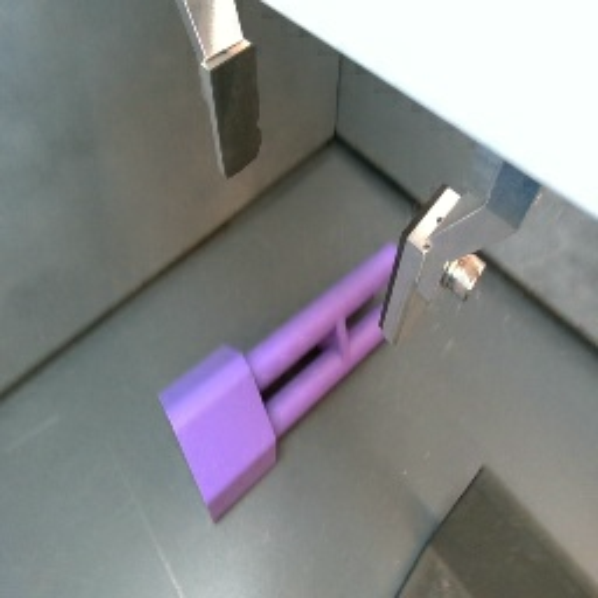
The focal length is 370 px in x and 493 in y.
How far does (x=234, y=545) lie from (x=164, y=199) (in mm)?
172

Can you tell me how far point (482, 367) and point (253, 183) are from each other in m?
0.190

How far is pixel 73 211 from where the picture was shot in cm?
22.6

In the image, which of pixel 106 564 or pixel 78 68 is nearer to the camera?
pixel 106 564

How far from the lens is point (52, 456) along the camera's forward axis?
0.671 feet

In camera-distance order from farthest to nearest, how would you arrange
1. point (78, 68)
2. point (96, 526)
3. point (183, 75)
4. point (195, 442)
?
point (183, 75) → point (78, 68) → point (96, 526) → point (195, 442)

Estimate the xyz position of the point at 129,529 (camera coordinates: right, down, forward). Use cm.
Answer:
(-8.5, 9.0, 18.8)

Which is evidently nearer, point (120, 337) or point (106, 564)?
point (106, 564)

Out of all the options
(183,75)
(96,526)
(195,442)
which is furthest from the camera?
(183,75)

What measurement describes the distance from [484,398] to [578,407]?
0.056m

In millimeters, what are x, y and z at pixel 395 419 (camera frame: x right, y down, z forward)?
(62, 53, 215)

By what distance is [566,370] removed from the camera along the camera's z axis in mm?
230

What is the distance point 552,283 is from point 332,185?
167mm

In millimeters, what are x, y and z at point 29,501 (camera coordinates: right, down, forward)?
(-141, 81, 194)

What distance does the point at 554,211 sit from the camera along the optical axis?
0.785ft

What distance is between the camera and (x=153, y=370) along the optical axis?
22.9 centimetres

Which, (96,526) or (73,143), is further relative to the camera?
(73,143)

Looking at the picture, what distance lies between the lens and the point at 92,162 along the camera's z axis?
0.754 feet

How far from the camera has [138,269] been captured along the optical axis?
0.813 ft

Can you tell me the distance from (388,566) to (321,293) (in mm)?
132

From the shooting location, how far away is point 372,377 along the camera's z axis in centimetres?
22.8

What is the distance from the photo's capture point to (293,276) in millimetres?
263

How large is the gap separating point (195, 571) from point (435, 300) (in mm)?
195
